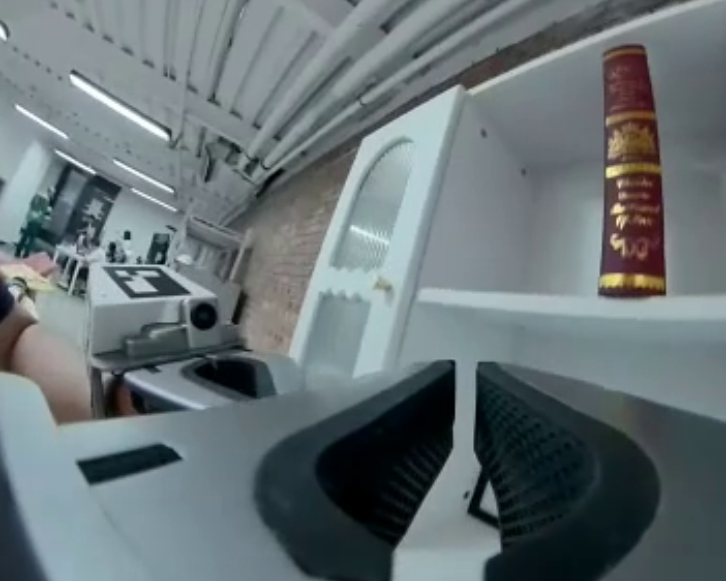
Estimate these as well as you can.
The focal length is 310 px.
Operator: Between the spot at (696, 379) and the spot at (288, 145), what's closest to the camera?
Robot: The spot at (696, 379)
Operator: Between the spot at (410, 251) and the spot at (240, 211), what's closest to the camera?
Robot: The spot at (410, 251)
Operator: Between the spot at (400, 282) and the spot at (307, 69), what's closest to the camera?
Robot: The spot at (400, 282)
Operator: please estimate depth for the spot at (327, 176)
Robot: 6 ft
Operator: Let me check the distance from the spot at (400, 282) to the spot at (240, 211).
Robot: 16 ft
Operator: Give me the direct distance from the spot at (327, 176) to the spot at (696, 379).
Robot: 6 ft
